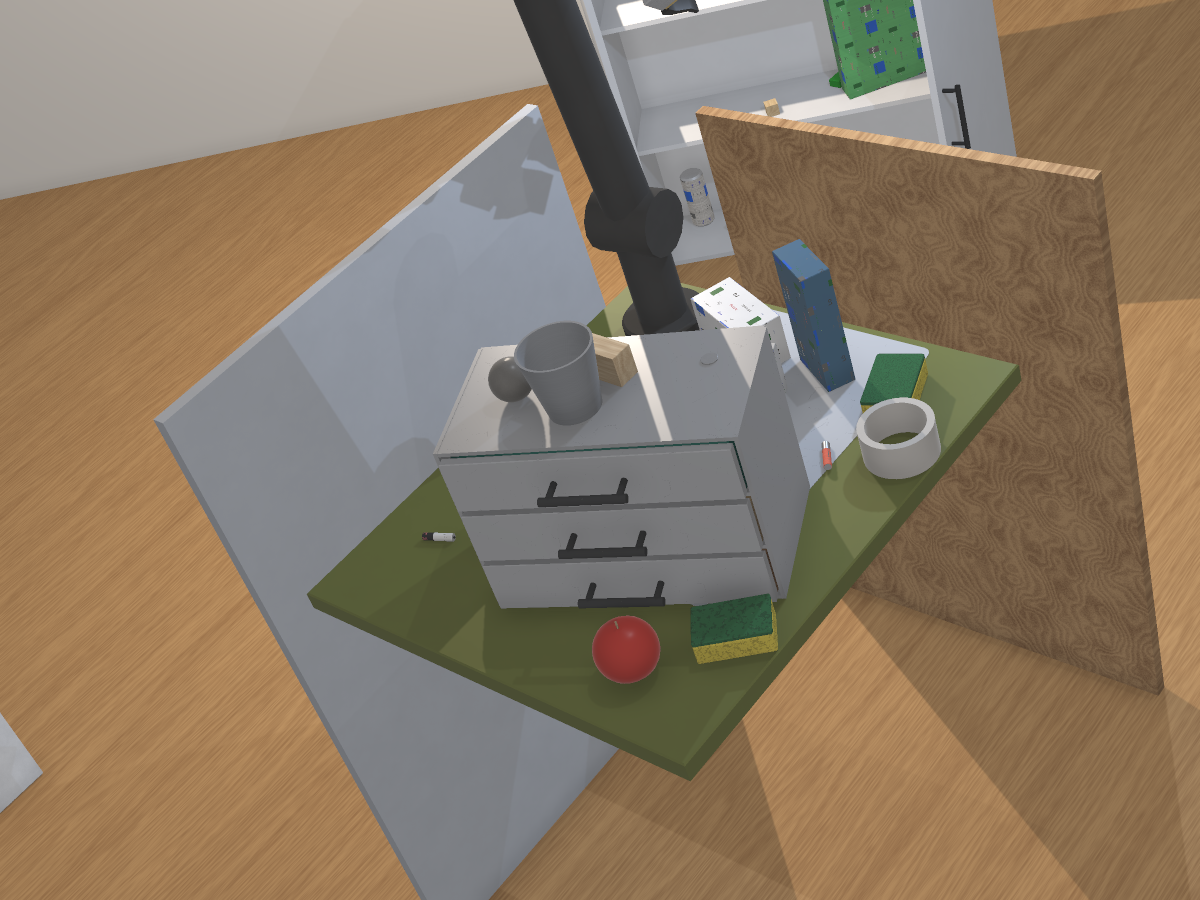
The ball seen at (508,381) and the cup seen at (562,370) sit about 11 cm from each other.
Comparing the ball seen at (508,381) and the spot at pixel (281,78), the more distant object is the spot at pixel (281,78).
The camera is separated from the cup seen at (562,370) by 198 cm.
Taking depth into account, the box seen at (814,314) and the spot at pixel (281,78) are 318 cm apart.
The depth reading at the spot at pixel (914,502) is 219 cm.
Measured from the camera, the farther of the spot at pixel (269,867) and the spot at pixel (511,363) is the spot at pixel (269,867).
